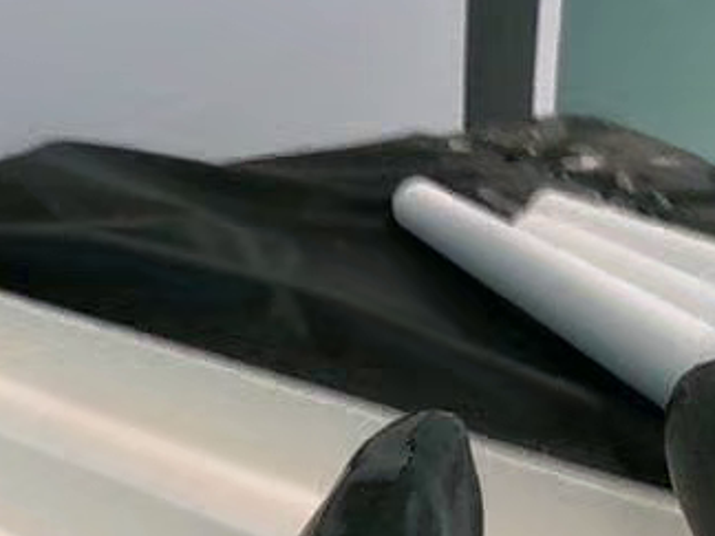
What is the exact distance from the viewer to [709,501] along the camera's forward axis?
3.24 inches

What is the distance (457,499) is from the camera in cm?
8.4

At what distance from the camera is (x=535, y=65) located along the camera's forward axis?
2.281 feet

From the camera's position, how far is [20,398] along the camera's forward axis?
0.897 ft

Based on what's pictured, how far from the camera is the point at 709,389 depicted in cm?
9.2

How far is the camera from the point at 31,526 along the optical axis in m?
0.245

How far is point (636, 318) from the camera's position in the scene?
280 millimetres

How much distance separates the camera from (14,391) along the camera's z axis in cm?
27.4

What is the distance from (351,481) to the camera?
0.261 feet
